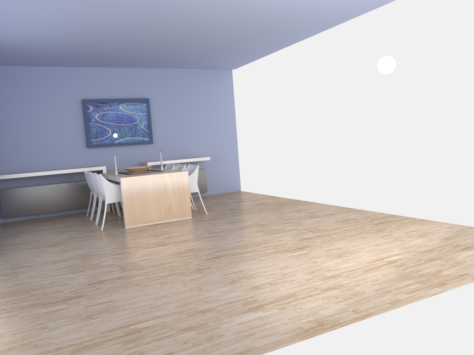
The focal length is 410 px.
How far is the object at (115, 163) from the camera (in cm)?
664.6
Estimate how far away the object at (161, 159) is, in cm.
698.4
